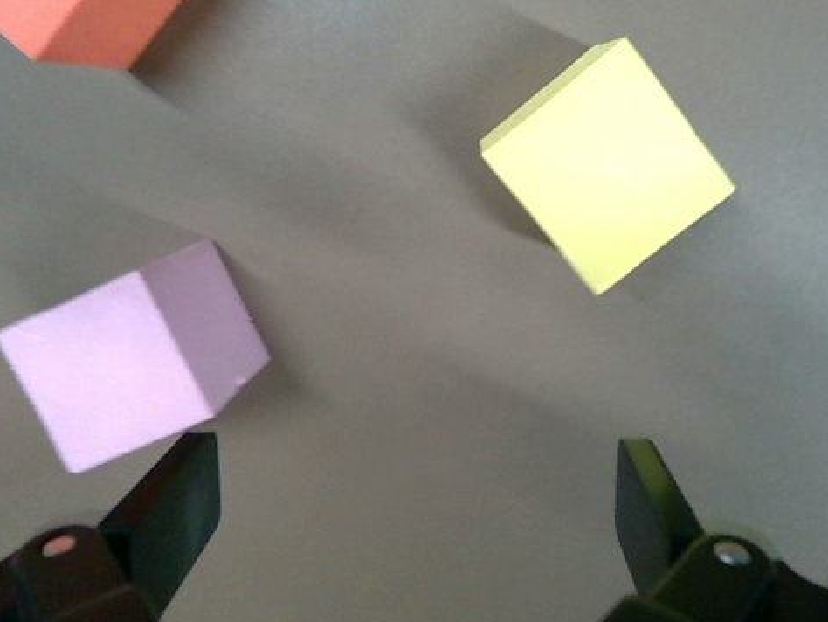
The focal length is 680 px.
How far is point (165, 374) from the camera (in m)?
0.240
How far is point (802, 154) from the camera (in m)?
0.282
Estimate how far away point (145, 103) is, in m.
0.286
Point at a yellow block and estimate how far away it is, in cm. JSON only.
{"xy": [601, 158], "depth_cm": 22.4}
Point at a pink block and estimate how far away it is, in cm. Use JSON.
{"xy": [144, 357], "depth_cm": 23.9}
